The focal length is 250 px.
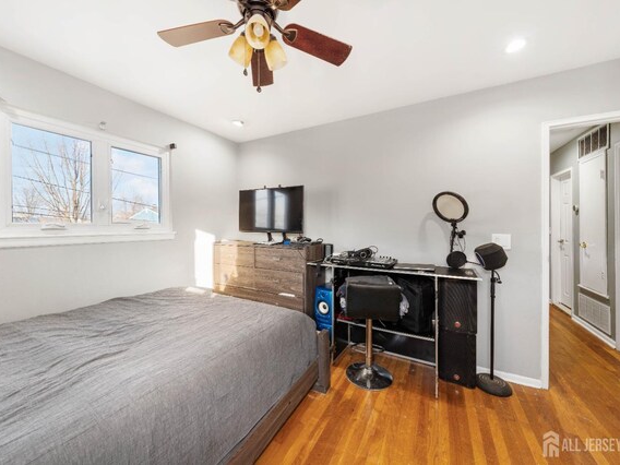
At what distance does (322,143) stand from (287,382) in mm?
2554

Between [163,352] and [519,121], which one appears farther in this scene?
[519,121]

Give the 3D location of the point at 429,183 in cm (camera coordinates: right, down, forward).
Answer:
(119, -48, 253)

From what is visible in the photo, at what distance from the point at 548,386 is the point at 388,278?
1558 millimetres

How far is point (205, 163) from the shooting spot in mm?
3284

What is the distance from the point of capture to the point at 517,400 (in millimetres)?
1959

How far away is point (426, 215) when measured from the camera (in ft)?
8.33

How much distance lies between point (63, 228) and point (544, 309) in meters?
3.99

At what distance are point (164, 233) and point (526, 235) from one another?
11.5 feet

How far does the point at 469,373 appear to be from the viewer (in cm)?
207

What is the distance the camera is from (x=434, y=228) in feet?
8.20

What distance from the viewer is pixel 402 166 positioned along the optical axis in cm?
267

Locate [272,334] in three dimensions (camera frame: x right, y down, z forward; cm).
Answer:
(-23, 63, 155)

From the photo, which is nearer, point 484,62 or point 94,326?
point 94,326

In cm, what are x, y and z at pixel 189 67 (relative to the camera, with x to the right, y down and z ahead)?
(-95, -131, 200)

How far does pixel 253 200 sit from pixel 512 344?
302cm

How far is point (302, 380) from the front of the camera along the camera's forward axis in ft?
5.85

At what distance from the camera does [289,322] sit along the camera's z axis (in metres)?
1.74

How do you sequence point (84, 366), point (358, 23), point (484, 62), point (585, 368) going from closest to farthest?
1. point (84, 366)
2. point (358, 23)
3. point (484, 62)
4. point (585, 368)

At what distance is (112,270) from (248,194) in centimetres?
164

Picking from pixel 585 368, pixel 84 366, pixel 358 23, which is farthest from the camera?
pixel 585 368

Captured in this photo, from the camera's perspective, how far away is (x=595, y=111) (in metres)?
1.96

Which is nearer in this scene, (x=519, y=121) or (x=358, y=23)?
(x=358, y=23)
